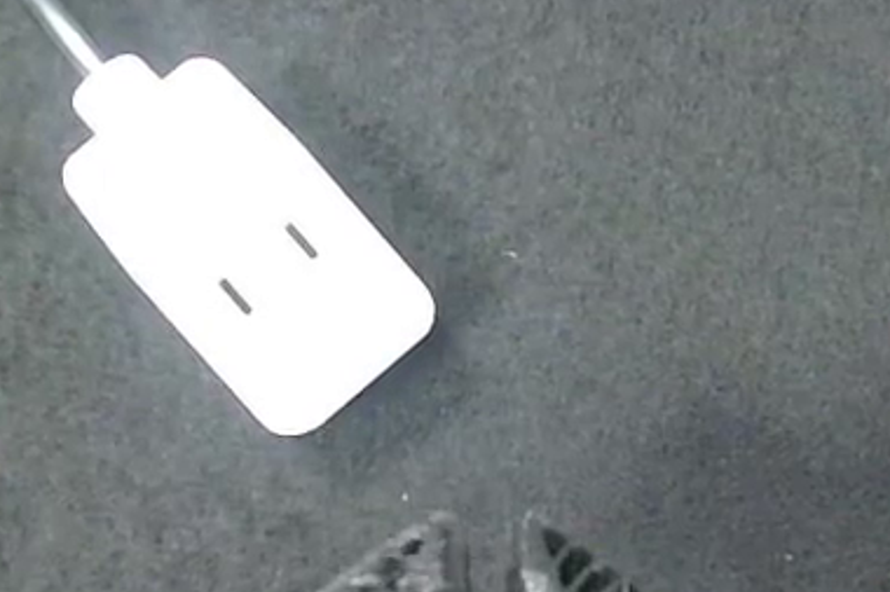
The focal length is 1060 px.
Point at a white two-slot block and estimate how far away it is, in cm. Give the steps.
Pixel: (249, 239)
Endpoints: (68, 198), (220, 63)
Span in the image = √((220 − 68)² + (198 − 63)²) = 203 px
Physical span ≈ 2.9 cm
Depth = focal length × physical span ÷ span in the image = 1060 × 2.9 ÷ 203 = 15.1 cm
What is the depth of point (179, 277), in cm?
15.0
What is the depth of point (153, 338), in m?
0.17
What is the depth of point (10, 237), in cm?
16.5
